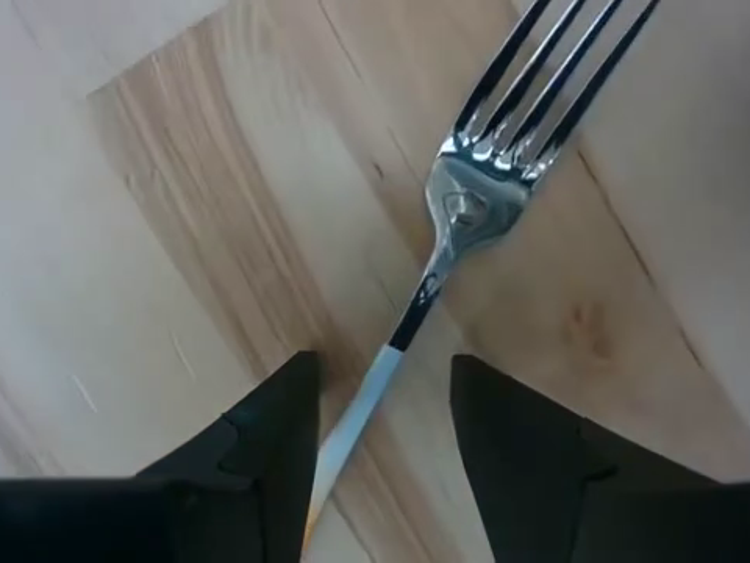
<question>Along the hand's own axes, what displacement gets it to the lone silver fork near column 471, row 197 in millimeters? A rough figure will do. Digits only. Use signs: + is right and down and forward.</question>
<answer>[15, -38, 2]</answer>
